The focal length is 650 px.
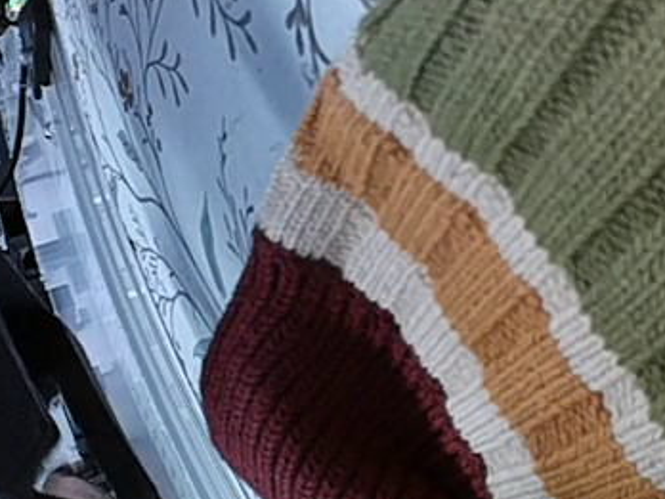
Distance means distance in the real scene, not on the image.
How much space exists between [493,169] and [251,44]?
0.246 feet

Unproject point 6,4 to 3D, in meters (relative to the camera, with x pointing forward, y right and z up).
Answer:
(0.365, -0.214, 0.150)

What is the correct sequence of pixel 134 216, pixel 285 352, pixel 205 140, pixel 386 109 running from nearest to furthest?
pixel 386 109 < pixel 285 352 < pixel 205 140 < pixel 134 216

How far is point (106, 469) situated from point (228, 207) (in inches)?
3.06

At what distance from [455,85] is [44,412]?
86 millimetres

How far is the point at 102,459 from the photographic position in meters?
0.164

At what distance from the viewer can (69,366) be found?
0.181m

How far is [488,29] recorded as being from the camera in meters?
0.060

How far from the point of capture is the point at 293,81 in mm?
113

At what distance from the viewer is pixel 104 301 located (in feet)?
1.159

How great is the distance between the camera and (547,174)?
59 mm

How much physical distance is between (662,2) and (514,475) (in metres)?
0.057

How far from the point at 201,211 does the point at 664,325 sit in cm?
13.8

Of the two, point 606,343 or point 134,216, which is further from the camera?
point 134,216

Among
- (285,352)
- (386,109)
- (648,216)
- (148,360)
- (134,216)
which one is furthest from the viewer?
(148,360)

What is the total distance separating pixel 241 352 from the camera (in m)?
0.101

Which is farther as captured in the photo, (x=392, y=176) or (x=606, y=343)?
(x=392, y=176)

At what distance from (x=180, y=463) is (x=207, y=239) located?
0.167 m

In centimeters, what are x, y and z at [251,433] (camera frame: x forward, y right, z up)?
(9.9, -1.3, -2.8)

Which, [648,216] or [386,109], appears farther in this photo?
[386,109]

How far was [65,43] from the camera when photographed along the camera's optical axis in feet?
0.975

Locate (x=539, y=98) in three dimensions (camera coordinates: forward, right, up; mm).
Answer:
(57, 19, 14)

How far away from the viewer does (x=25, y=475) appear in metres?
0.097
